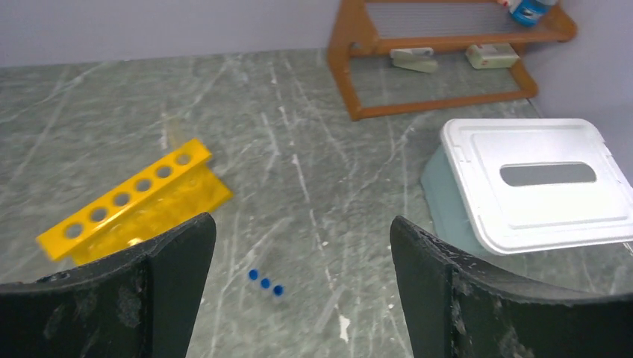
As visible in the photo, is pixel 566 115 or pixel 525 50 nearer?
pixel 566 115

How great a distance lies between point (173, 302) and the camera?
0.104 m

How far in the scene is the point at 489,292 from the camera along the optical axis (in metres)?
0.065

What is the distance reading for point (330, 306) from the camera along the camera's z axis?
0.491 m

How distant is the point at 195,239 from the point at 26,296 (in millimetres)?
70

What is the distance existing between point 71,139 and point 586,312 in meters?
0.683

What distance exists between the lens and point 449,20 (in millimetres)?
639

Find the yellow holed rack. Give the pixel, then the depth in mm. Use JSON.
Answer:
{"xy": [135, 200], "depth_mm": 425}

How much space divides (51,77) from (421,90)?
746 mm

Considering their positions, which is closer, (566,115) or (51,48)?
(51,48)

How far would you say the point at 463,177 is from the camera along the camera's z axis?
1.482 ft

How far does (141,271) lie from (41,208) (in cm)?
54.9

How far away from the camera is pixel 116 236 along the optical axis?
1.545 ft

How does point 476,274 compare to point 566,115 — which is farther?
point 566,115

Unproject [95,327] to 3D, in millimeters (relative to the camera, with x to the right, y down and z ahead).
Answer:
(-46, 31, 67)

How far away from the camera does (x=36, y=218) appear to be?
1.575 ft

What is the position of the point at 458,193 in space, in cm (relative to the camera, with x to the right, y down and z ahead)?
(22.4, 2.0, 50.4)

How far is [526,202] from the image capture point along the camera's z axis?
1.467 ft
